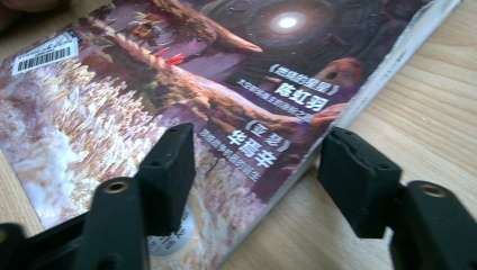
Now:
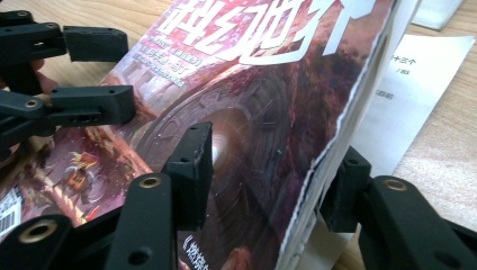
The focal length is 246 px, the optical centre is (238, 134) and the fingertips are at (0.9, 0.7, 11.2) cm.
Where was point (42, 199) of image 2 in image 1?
[102, 40]
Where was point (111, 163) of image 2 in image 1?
[180, 22]
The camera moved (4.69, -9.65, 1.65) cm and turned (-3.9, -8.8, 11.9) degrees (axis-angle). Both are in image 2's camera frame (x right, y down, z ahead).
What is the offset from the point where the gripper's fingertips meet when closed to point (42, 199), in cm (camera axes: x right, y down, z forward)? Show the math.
In image 1: (102, 40)
Lens distortion: small
Without the rotation = (102, 40) rotated by (3.9, 8.8, -11.9) degrees = (128, 53)
Shift in y = 53 - 199 = -146 px
Pixels from centre = 53 - 134 = -81 px
Depth = (focal length × move down - pixels from centre × move ahead) / shift = (246 × (-9.65) - (-81) × 1.65) / (-146) = (-2373.9 - (-133.65)) / (-146) = -2240.25 / (-146) = 15.3 cm
Right of the camera ≈ -12.4 cm
Down from the camera ≈ 4.1 cm
From the fingertips = (right, down, depth) - fingertips = (-12.4, 4.1, 15.3) - (0.9, 0.7, 11.2) = (-13.3, 3.4, 4.1) cm
If I closed now, would that point be between the fingertips? no
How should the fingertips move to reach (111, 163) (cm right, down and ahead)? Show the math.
In image 1: (180, 22)
Lens distortion: small
Without the rotation = (180, 22) rotated by (3.9, 8.8, -11.9) degrees = (194, 16)
Shift in y = 16 - 163 = -147 px
Pixels from centre = 16 - 134 = -118 px
Depth = (focal length × move down - pixels from centre × move ahead) / shift = (246 × (-9.65) - (-118) × 1.65) / (-147) = (-2373.9 - (-194.7)) / (-147) = -2179.2 / (-147) = 14.8 cm
Right of the camera = (x - centre x) × depth / focal length = (111 - 238) × 14.8 / 246 = -7.6 cm
Down from the camera = (y - centre y) × depth / focal length = (163 - 134) × 14.8 / 246 = 1.7 cm
From the fingertips = (right, down, depth) - fingertips = (-7.6, 1.7, 14.8) - (0.9, 0.7, 11.2) = (-8.5, 1.0, 3.6) cm
If I closed now, would that point be between the fingertips? no
